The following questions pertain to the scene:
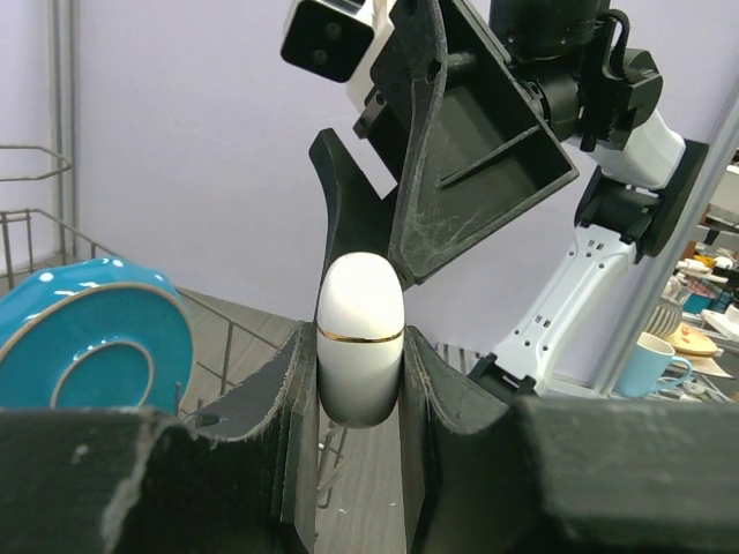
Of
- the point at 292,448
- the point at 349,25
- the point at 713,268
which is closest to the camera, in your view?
the point at 292,448

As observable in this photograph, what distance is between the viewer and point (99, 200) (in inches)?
32.38

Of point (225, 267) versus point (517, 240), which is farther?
point (225, 267)

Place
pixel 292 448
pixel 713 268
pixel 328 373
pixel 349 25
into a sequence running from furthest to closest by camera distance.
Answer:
pixel 713 268 → pixel 349 25 → pixel 328 373 → pixel 292 448

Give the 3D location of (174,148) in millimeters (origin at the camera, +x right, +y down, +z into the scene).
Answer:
(-334, -224, 770)

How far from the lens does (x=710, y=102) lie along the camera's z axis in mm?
637

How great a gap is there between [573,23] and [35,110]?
0.82 metres

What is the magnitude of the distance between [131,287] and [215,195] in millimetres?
483

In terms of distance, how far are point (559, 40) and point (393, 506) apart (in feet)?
1.45

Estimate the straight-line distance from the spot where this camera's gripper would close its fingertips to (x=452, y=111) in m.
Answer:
0.09

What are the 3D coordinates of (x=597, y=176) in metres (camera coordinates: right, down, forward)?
(0.255, -0.116, 0.506)

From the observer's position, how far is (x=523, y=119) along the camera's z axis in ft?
0.55

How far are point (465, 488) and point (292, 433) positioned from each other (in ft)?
0.12

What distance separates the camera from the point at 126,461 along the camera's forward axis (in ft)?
0.11

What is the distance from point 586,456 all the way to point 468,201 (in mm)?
134

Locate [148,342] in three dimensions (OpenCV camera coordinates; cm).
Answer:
(-18.0, 5.1, 36.5)

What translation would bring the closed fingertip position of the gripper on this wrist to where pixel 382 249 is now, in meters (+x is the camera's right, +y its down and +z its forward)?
(0.010, -0.033, 0.083)

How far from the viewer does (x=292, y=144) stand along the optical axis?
740 mm

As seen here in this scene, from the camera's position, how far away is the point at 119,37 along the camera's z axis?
71.7 cm

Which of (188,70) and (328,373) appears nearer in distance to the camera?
(328,373)

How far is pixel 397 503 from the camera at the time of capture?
0.48 m

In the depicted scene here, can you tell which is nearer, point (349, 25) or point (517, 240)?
point (349, 25)

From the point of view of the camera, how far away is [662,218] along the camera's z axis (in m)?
0.47

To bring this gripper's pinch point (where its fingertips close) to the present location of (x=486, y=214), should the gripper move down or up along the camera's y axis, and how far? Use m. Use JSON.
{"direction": "up", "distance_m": 0.041}

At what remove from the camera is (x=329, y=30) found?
0.23 metres

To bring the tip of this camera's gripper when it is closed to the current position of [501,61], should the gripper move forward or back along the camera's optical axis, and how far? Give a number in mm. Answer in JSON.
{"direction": "forward", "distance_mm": 20}

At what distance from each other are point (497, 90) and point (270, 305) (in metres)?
0.72
